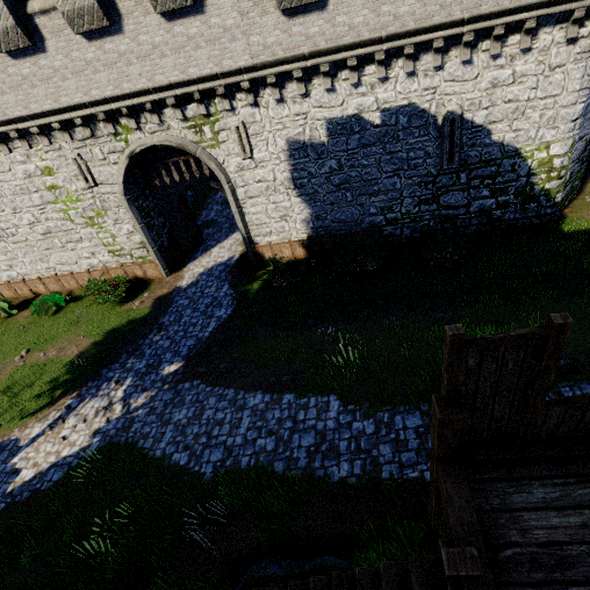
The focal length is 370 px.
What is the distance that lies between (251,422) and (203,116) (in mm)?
12105

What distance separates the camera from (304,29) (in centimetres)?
1319

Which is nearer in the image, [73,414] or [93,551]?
[93,551]

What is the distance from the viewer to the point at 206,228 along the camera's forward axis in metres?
24.4

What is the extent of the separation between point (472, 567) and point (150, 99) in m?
17.0

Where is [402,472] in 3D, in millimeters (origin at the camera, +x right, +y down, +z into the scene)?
(2402, 3953, 7892)

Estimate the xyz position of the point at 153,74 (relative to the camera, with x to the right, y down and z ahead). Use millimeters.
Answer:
(-5096, -7984, 14471)

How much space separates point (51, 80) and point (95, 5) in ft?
11.7

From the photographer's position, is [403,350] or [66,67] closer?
[403,350]

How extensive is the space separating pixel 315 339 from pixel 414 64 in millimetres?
10678

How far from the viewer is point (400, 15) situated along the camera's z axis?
41.6ft

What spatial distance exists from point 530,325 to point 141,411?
532 inches

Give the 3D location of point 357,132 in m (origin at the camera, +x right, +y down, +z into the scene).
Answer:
(2.60, -6.55, 15.47)

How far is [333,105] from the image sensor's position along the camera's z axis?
49.0 feet

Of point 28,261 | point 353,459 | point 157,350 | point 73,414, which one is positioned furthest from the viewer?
point 28,261

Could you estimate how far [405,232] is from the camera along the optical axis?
1797cm

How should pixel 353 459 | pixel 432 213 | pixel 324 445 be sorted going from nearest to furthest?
1. pixel 353 459
2. pixel 324 445
3. pixel 432 213

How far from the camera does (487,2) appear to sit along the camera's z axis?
481 inches

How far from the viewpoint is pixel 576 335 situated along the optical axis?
1017 cm

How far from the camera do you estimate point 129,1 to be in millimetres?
13239

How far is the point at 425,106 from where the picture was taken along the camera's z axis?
14631 millimetres

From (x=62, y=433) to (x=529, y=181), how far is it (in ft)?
69.1
